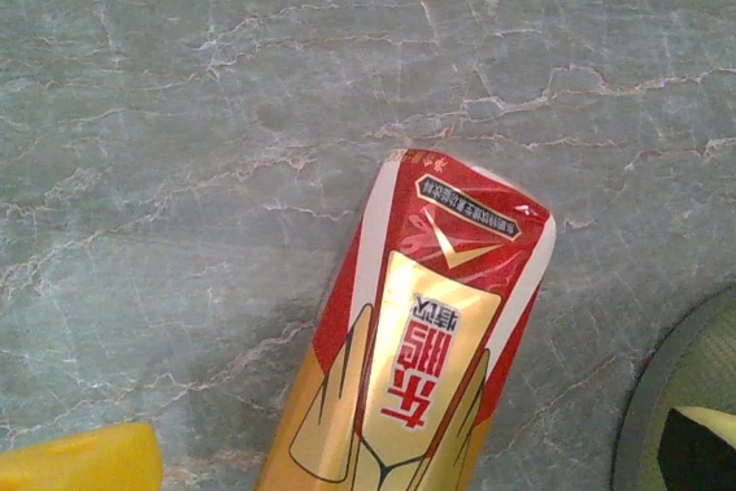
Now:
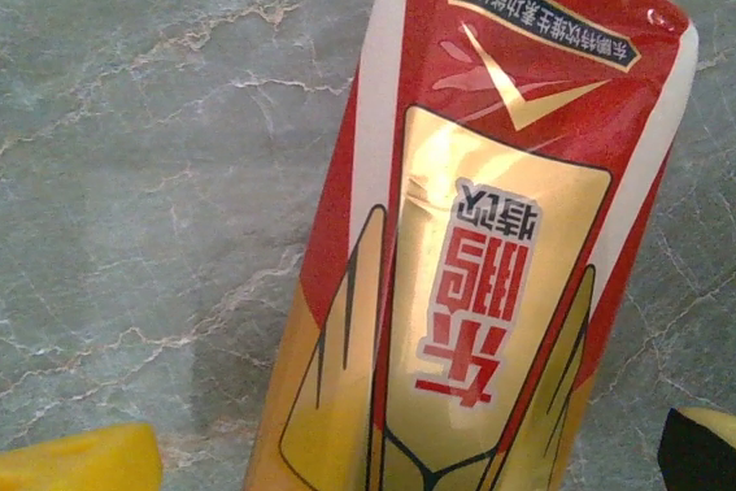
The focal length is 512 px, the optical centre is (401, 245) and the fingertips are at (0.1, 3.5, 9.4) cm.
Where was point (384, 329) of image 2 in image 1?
[366, 376]
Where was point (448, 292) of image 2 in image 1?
[404, 357]
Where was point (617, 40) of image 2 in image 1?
[509, 222]
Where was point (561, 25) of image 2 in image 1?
[478, 212]
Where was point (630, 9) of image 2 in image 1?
[516, 206]
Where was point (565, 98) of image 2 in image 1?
[478, 252]
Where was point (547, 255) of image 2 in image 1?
[462, 340]
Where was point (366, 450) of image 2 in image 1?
[348, 448]
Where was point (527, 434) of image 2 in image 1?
[443, 449]
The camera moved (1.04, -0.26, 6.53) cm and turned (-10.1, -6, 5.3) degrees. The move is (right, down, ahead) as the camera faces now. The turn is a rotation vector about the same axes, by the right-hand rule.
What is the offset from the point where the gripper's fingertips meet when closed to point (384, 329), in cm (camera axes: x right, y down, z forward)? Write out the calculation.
Same point in image 1: (366, 376)
Lens distortion: small
With the camera's turn undone = (366, 376) rotated by (10.1, 6, -5.3) degrees = (428, 283)
Shift in y = 283 - 329 = -46 px
Pixels from centre = 283 - 245 = 38 px
Depth = (focal length · move down - pixels from centre · move ahead) / shift = (512 · (-0.26) - 38 · 6.53) / (-46) = (-133.12 - 248.14) / (-46) = -381.26 / (-46) = 8.3 cm
Right of the camera = (x - centre x) · depth / focal length = (384 - 401) · 8.3 / 512 = -0.3 cm
Down from the camera = (y - centre y) · depth / focal length = (329 - 245) · 8.3 / 512 = 1.4 cm
From the fingertips = (right, down, depth) - fingertips = (-0.3, 1.4, 8.3) - (0.1, 3.5, 9.4) = (-0.4, -2.1, -1.1) cm
Would the fingertips close on that exact spot? no
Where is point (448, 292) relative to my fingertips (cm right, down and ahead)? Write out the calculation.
Same point in image 1: (404, 357)
Lens distortion: small
With the camera's turn undone = (404, 357) rotated by (10.1, 6, -5.3) degrees = (463, 262)
Shift in y = 262 - 292 = -30 px
Pixels from centre = 262 - 245 = 17 px
Depth = (focal length · move down - pixels from centre · move ahead) / shift = (512 · (-0.26) - 17 · 6.53) / (-30) = (-133.12 - 111.01) / (-30) = -244.13 / (-30) = 8.1 cm
Right of the camera = (x - centre x) · depth / focal length = (448 - 401) · 8.1 / 512 = 0.7 cm
Down from the camera = (y - centre y) · depth / focal length = (292 - 245) · 8.1 / 512 = 0.7 cm
From the fingertips = (right, down, depth) - fingertips = (0.7, 0.7, 8.1) - (0.1, 3.5, 9.4) = (0.6, -2.8, -1.3) cm
Would the fingertips close on that exact spot? no
